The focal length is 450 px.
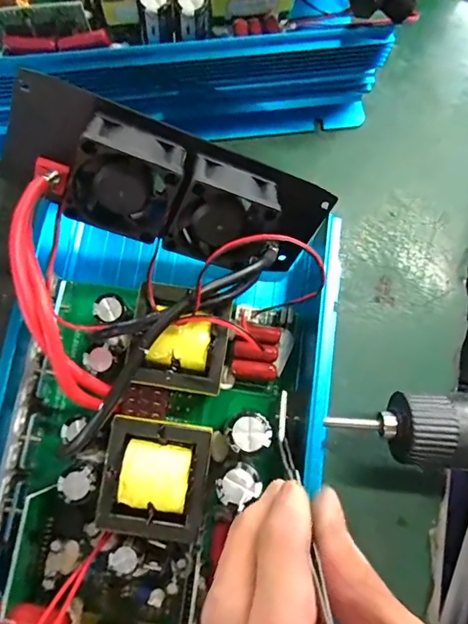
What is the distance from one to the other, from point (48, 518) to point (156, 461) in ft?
0.21

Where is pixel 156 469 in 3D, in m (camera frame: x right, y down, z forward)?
(-0.033, 0.066, 0.188)

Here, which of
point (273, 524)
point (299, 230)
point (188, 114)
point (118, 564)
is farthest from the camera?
point (188, 114)

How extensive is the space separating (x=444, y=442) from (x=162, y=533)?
0.426 feet

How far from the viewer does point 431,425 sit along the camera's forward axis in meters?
0.21

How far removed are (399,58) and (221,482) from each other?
0.28m

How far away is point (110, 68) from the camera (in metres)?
0.23

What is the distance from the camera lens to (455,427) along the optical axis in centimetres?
21.0

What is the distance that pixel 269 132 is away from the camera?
0.28 metres

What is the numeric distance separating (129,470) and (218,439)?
1.91 inches

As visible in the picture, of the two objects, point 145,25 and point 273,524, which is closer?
point 273,524

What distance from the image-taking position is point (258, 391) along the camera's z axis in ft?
0.75

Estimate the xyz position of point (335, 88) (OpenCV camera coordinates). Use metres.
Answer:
(0.058, -0.129, 0.264)

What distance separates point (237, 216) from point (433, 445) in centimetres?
13.5

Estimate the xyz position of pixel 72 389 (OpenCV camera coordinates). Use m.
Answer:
(-0.066, 0.031, 0.180)

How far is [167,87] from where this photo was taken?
24.7cm

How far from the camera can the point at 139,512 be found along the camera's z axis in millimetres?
187

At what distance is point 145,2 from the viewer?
21.9cm

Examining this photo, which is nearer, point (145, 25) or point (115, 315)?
point (115, 315)

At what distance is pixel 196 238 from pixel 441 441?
142mm

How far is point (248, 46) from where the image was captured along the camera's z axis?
226mm

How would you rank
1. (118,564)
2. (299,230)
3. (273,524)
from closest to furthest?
1. (273,524)
2. (118,564)
3. (299,230)

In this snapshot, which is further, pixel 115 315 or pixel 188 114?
pixel 188 114
